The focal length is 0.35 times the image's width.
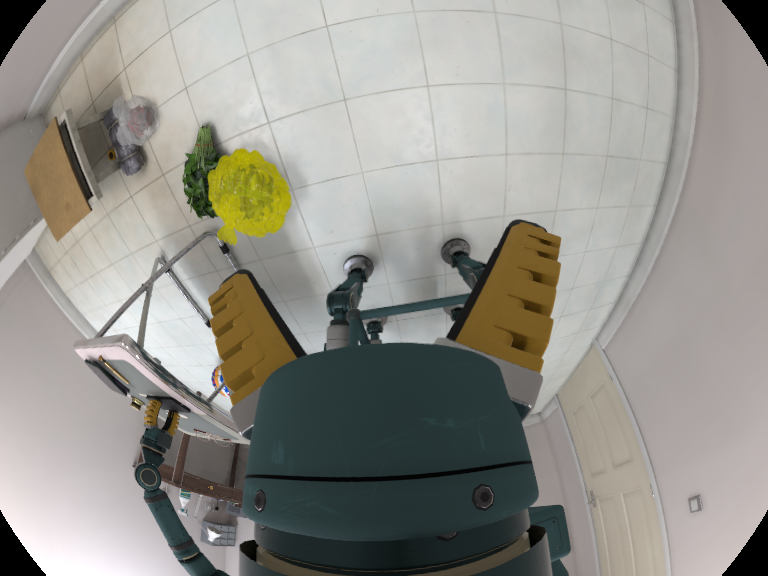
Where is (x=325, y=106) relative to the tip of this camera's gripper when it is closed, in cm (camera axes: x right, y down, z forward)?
(-13.8, -42.7, 41.0)

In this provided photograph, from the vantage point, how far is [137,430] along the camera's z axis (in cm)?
123.6

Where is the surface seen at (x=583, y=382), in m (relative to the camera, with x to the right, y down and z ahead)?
(1.429, 0.677, 1.460)

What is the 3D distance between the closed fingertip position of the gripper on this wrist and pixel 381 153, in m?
0.604

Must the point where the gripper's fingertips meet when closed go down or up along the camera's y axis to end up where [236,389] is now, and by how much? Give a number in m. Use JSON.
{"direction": "down", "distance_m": 0.039}

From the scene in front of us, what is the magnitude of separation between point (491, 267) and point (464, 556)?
0.263ft

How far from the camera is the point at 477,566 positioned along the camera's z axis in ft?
0.072

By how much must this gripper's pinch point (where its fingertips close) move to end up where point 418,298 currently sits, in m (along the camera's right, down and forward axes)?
(0.129, 0.047, 0.860)

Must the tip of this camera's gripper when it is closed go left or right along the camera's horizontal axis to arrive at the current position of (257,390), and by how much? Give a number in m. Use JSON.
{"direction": "left", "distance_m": 0.030}

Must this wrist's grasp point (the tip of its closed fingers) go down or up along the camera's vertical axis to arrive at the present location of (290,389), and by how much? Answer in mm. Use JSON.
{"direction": "down", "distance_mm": 27}

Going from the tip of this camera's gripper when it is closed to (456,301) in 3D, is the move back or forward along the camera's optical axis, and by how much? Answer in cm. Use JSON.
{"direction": "forward", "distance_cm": 41.3}

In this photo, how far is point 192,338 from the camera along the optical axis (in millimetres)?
1117

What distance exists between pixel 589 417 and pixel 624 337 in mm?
733

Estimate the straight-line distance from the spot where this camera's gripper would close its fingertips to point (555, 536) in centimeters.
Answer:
47.2

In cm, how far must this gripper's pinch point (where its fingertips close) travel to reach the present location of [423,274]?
79.6

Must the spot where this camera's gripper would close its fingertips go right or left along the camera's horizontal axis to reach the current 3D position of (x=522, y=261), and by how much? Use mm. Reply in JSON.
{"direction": "right", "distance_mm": 48}

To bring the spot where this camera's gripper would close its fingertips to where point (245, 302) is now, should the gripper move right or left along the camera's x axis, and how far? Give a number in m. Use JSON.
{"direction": "left", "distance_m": 0.050}

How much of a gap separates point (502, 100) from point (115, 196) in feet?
4.212

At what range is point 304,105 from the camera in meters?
0.521

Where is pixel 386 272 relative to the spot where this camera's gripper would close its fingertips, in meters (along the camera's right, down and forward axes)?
(0.011, -0.043, 0.770)
